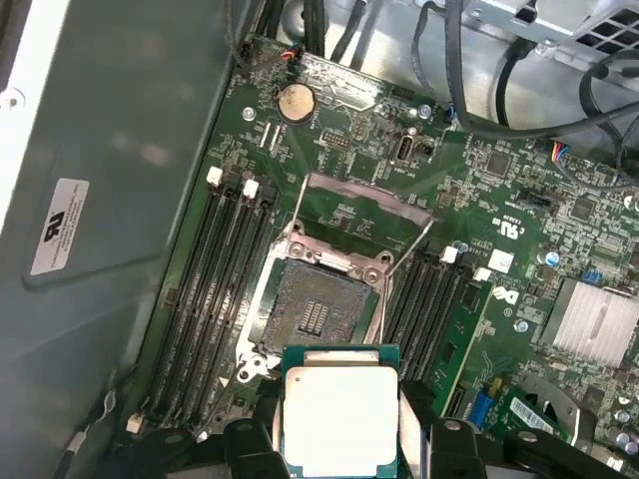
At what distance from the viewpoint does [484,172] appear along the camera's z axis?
0.767 feet

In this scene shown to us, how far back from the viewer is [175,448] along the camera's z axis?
0.319ft

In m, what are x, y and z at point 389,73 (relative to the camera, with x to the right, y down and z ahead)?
(0.043, -0.105, 0.241)

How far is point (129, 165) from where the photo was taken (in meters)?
0.151

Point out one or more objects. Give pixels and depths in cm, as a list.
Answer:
- cpu (339, 420): 14.2 cm

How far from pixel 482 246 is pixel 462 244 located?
18 millimetres

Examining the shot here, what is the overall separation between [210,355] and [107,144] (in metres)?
0.146

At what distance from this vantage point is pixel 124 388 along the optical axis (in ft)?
0.771

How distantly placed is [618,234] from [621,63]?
0.104 metres

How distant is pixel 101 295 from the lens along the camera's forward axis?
16.6 cm

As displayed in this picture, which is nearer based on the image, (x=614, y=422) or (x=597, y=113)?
(x=597, y=113)

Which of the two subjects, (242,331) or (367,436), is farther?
(242,331)

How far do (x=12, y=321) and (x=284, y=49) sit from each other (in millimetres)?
187

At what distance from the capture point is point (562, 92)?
24.5 cm

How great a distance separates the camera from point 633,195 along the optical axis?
23.8 cm

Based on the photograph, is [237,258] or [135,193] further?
[237,258]

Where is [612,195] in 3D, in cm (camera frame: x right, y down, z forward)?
(17.8, -3.0, 23.7)

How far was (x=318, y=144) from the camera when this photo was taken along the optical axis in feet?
0.755
